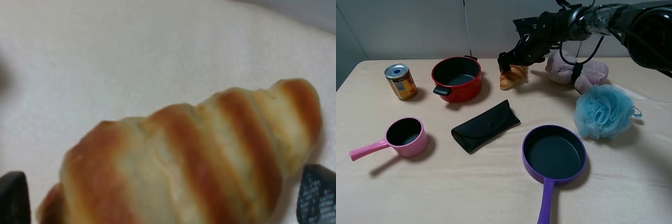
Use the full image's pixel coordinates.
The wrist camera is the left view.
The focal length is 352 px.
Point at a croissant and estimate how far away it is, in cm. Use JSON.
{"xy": [191, 167], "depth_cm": 11.8}
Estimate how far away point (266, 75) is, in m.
0.172
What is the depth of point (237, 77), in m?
0.173
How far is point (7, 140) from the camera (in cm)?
17.2
